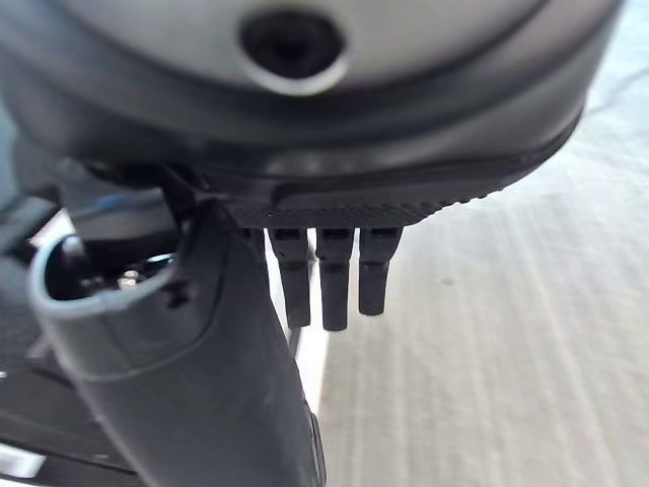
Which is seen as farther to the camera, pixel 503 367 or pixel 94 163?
pixel 503 367

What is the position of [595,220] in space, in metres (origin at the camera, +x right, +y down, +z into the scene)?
(0.583, -0.071, 0.646)

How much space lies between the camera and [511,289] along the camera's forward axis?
629 millimetres

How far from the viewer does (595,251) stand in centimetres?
61.3

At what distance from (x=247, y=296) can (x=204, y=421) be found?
2.6 cm

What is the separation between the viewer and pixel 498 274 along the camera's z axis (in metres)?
0.656

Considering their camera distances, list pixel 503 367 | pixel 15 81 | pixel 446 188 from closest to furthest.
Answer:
pixel 15 81 < pixel 446 188 < pixel 503 367

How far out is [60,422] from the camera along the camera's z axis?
21.9cm

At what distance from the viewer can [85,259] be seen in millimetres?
54

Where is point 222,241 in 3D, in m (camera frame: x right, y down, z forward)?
(-0.020, -0.002, 0.060)

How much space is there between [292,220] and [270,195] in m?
0.022

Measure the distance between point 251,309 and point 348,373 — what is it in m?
0.637

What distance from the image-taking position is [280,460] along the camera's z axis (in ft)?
0.264

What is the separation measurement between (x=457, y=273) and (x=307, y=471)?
673 millimetres

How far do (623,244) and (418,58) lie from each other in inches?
31.84

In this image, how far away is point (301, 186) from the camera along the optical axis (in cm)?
5.8

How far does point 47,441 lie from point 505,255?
0.769m

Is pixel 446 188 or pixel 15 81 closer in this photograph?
pixel 15 81

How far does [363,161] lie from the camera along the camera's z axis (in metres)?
0.054

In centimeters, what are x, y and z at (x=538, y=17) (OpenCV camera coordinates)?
(2.9, -3.1, 4.0)

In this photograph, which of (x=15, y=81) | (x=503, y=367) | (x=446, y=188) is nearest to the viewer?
(x=15, y=81)

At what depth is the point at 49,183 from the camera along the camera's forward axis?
0.059 meters

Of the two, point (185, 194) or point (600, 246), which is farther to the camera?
point (600, 246)
